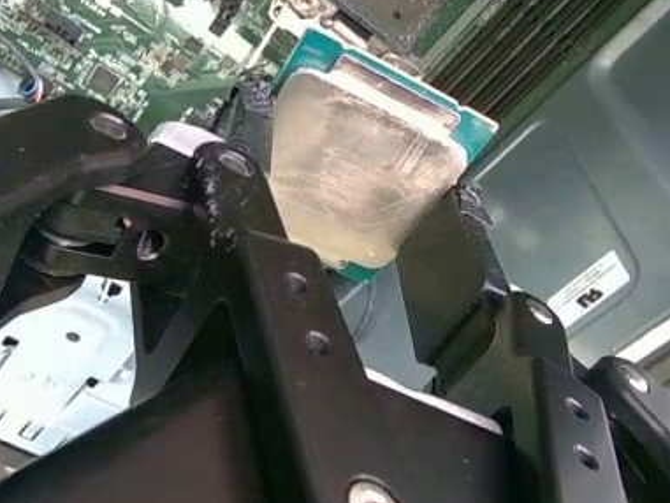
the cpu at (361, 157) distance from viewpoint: 14 cm
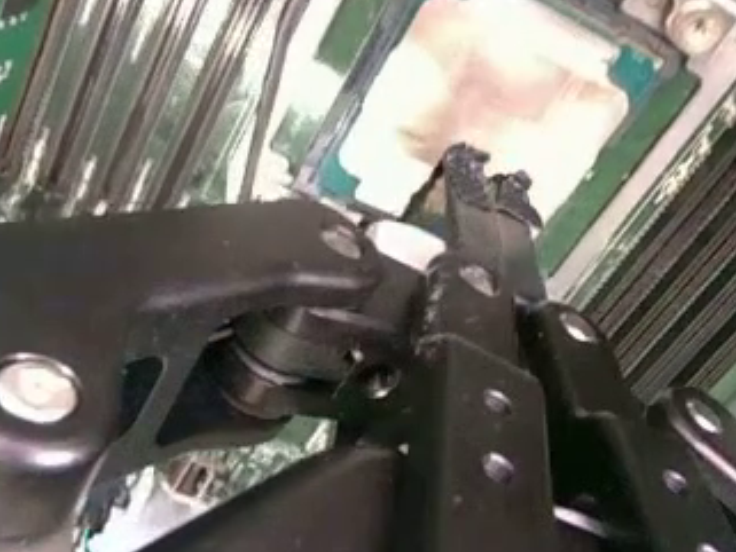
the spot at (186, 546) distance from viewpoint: 7 cm
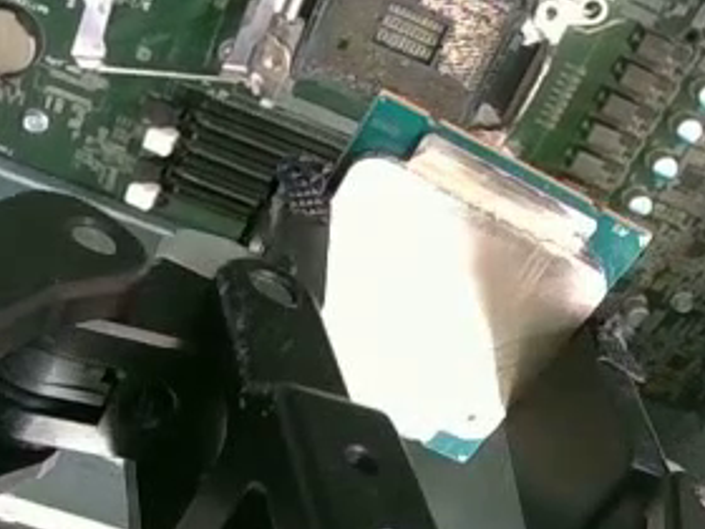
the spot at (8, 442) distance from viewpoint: 10 cm
